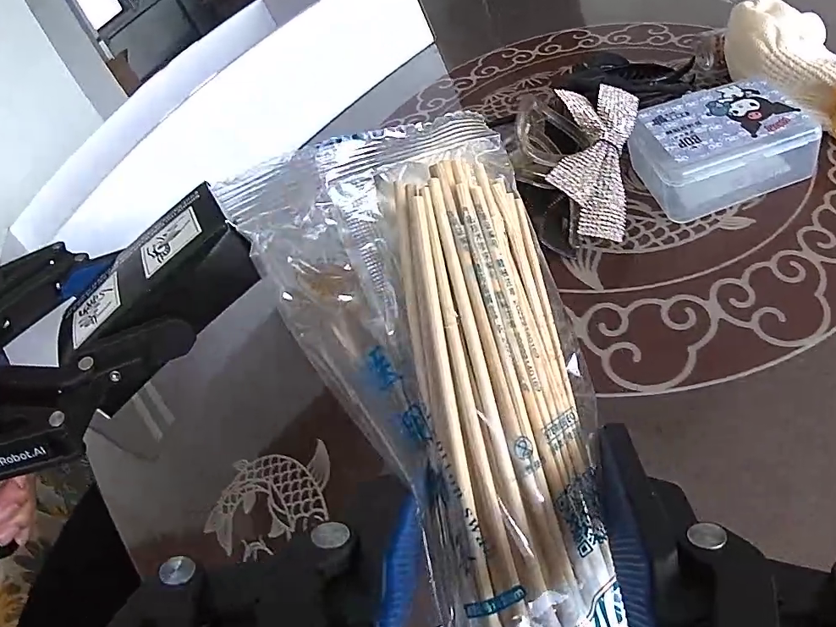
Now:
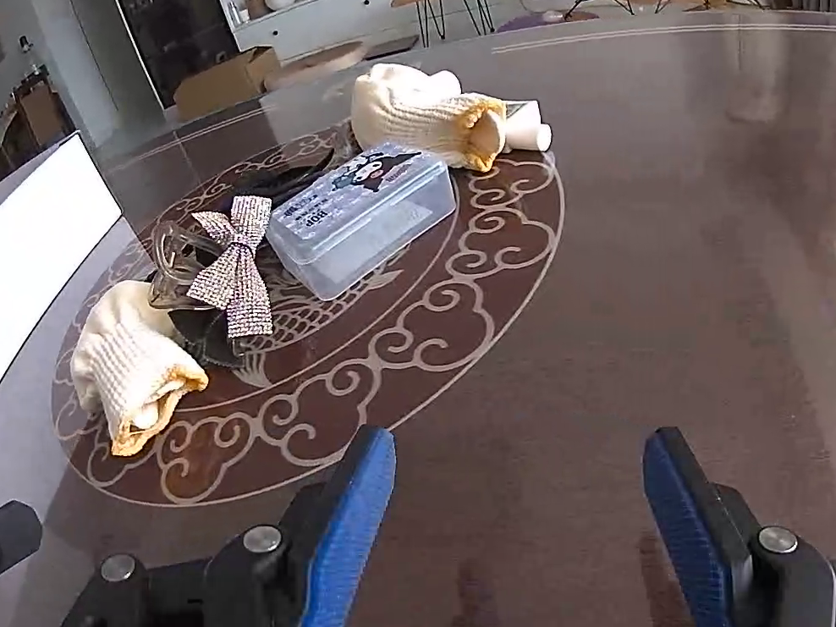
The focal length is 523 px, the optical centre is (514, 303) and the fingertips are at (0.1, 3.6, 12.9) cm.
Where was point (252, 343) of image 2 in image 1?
[593, 241]
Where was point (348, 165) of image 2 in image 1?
[721, 90]
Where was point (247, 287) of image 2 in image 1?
[608, 189]
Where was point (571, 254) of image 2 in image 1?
out of view
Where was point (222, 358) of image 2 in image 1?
[556, 243]
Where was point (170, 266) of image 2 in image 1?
[525, 137]
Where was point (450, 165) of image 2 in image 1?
[821, 130]
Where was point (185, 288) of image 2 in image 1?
[540, 167]
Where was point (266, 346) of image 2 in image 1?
[604, 247]
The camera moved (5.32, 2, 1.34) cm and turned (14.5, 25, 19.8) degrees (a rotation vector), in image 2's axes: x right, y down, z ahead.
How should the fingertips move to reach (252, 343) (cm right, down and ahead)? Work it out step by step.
In image 1: (593, 241)
Lens distortion: too large to triangulate
Estimated depth ≈ 23.1 cm
Right of the camera ≈ -12.8 cm
Down from the camera ≈ 2.0 cm
From the fingertips = (right, down, depth) - fingertips = (-12.8, 2.0, 23.1) - (0.1, 3.6, 12.9) = (-12.9, -1.6, 10.2) cm
Is that point where the fingertips would close? no
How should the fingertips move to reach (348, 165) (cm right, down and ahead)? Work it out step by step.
In image 1: (721, 90)
Lens distortion: too large to triangulate
Estimated depth ≈ 27.3 cm
Right of the camera ≈ -9.3 cm
Down from the camera ≈ -7.7 cm
From the fingertips = (right, down, depth) - fingertips = (-9.3, -7.7, 27.3) - (0.1, 3.6, 12.9) = (-9.4, -11.3, 14.4) cm
Is that point where the fingertips would close? no
